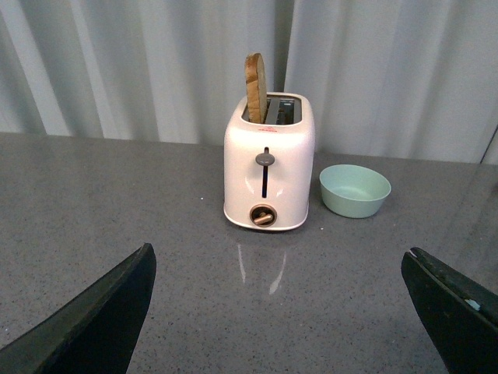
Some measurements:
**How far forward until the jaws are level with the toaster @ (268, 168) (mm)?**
287

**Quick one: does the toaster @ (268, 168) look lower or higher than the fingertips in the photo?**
higher

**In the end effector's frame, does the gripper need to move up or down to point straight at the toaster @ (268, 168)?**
down

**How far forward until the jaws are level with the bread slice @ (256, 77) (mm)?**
375

